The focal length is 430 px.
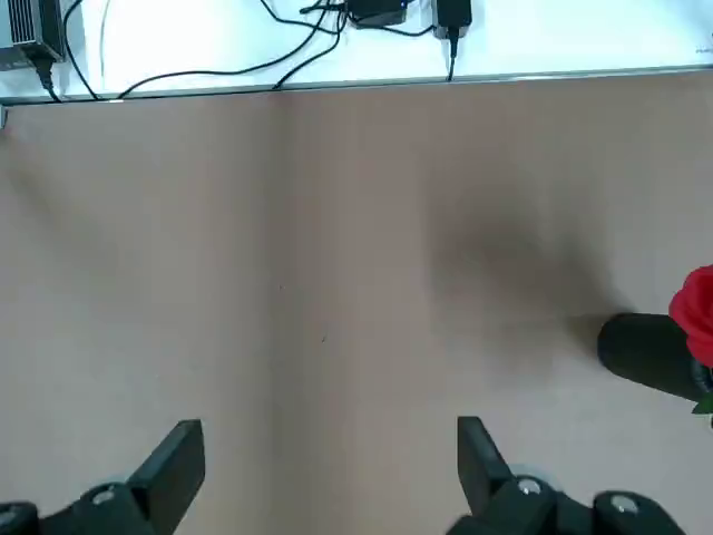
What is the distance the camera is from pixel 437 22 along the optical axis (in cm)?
64.9

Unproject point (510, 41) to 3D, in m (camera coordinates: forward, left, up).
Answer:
(0.672, -0.240, 0.357)

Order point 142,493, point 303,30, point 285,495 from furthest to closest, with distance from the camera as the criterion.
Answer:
point 303,30 > point 285,495 > point 142,493

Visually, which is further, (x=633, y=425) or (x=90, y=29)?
(x=90, y=29)

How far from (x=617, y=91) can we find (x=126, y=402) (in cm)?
88.2

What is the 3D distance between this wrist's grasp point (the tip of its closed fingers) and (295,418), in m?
0.51

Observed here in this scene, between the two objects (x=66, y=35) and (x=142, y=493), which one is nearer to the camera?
(x=142, y=493)

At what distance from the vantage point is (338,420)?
0.63m

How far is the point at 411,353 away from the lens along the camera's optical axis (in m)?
0.64

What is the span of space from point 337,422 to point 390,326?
16.2 cm

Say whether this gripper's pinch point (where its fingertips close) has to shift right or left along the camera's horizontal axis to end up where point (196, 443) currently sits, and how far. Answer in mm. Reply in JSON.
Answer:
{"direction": "left", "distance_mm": 42}

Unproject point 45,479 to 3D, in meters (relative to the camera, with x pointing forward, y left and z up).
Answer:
(0.629, 0.460, -0.309)

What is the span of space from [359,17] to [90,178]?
0.49 m

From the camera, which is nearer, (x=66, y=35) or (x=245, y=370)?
(x=245, y=370)

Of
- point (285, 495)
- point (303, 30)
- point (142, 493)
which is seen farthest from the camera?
point (303, 30)

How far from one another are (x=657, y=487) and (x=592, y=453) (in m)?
0.10

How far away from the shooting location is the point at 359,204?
0.65 meters

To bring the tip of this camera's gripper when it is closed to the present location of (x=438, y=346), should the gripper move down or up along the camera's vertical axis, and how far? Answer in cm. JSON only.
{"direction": "down", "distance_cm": 5.8}

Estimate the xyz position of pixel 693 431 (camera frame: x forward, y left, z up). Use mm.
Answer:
(622, -487, -236)

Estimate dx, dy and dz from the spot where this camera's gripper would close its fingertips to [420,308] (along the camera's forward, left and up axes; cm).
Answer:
(48.5, -10.1, -0.3)

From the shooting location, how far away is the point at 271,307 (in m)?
0.64

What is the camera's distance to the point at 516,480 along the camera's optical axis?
99 mm

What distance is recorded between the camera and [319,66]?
0.67 m

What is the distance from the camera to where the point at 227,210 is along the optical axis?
65.5 centimetres

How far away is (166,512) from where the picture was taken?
0.369 feet

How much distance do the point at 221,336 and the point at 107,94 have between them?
0.42 meters

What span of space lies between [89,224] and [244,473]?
44.2cm
